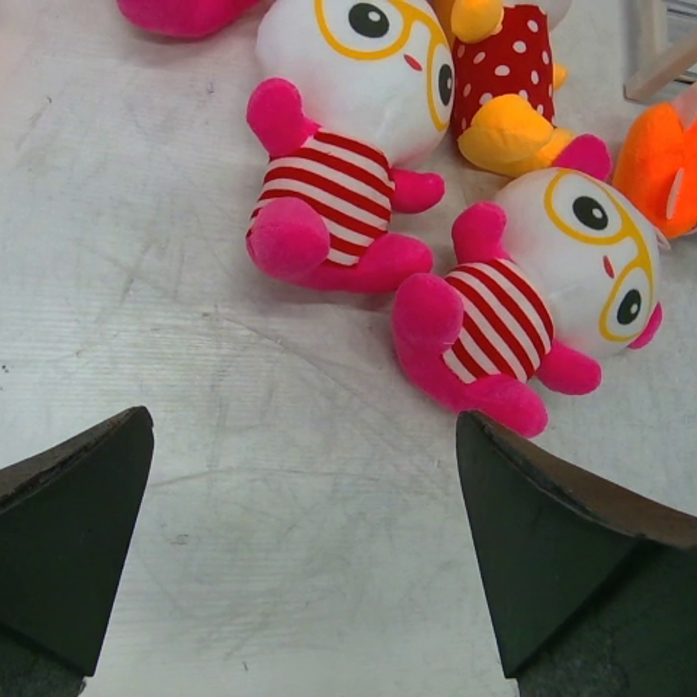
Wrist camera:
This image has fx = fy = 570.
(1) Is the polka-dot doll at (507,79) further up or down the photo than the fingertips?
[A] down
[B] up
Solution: [B] up
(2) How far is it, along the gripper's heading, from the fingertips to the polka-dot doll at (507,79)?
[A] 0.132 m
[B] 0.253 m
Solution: [B] 0.253 m
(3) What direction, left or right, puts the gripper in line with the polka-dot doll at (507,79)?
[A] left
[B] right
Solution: [B] right
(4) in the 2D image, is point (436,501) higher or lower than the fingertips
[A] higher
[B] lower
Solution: [B] lower
